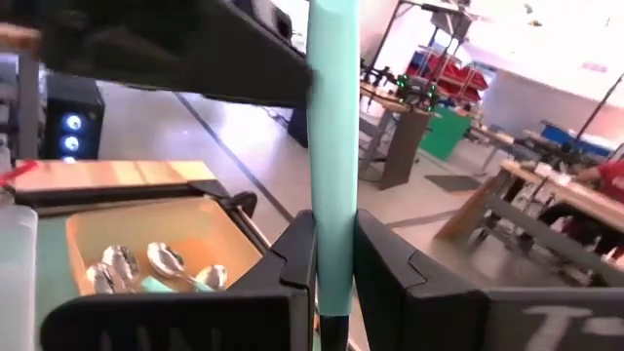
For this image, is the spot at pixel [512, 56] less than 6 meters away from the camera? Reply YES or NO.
YES

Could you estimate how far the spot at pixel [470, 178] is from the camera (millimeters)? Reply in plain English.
The z-distance from the camera to the spot at pixel [470, 178] is 4641 millimeters.

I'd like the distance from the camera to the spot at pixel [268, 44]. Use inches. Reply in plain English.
Along the camera's viewing axis, the spot at pixel [268, 44] is 3.5 inches out.

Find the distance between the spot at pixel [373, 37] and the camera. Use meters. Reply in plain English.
Measured from the camera, the spot at pixel [373, 37] is 4.142 meters away.

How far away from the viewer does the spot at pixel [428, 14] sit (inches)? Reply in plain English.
The camera sees the spot at pixel [428, 14] at a depth of 161.9 inches.

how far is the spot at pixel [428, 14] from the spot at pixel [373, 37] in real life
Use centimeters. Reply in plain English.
The straight-line distance between the spot at pixel [373, 37] and the spot at pixel [428, 14] is 76.9 centimeters.

